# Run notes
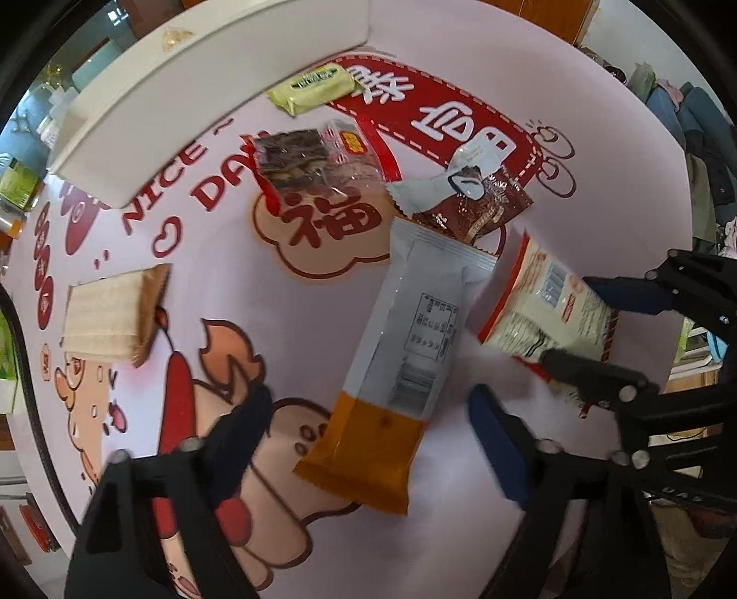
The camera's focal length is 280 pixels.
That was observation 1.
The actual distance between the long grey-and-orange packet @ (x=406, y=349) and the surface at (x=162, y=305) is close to 14.4 centimeters.
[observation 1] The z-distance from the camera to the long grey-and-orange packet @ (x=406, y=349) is 11.1 centimeters.
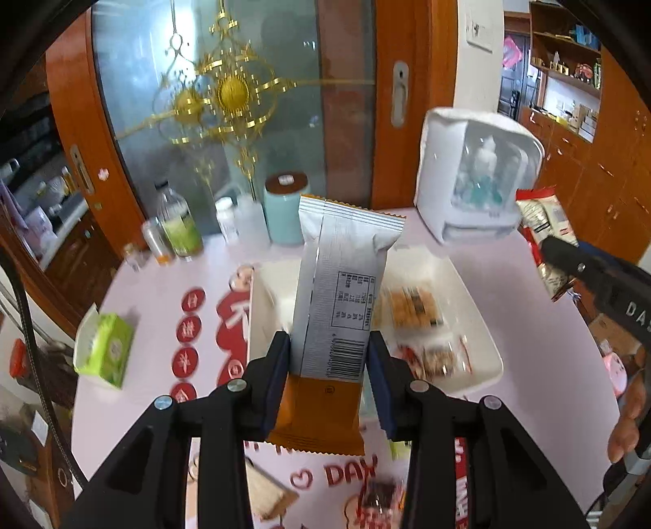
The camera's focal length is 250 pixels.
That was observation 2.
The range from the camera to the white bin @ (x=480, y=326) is 29.3 centimeters.
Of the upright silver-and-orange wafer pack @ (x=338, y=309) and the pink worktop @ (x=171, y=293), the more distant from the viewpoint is the pink worktop.
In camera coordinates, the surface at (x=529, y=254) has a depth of 49.5 centimeters.
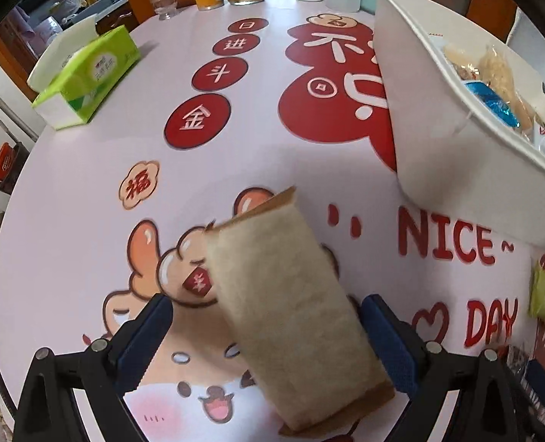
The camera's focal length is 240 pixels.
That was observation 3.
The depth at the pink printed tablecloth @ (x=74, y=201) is 15.1 centimeters.
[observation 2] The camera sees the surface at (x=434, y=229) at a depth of 51.1 centimeters.
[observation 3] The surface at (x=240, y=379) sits 10.2 centimeters from the camera.
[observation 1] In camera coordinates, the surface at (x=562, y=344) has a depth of 11.1 centimeters.
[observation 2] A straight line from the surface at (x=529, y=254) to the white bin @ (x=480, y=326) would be 40.4 centimeters long.
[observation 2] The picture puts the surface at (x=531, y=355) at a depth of 32.4 centimeters.
